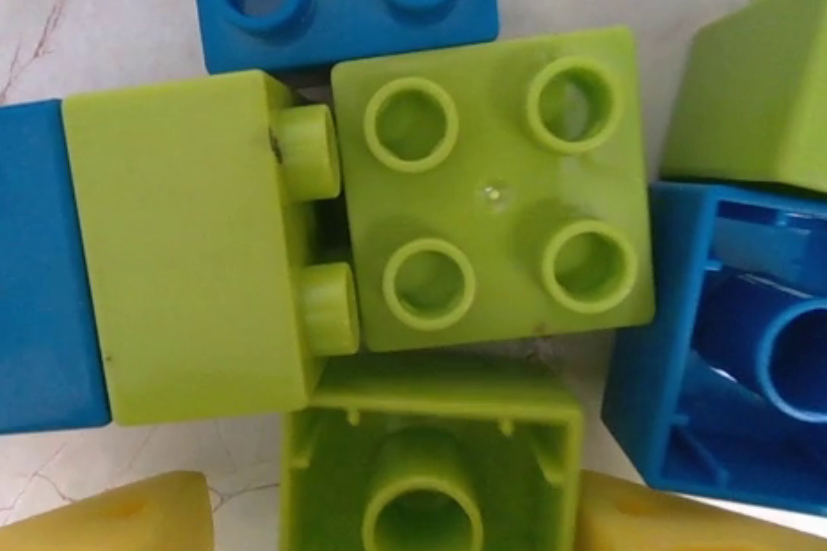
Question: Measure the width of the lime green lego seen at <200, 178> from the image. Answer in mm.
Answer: 21 mm.

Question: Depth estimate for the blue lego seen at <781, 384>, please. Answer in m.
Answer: 0.075 m.

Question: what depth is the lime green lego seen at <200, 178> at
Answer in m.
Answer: 0.063 m.

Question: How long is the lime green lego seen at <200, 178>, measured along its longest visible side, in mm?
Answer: 31 mm.

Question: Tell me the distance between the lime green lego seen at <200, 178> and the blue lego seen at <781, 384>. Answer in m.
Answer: 0.065 m.

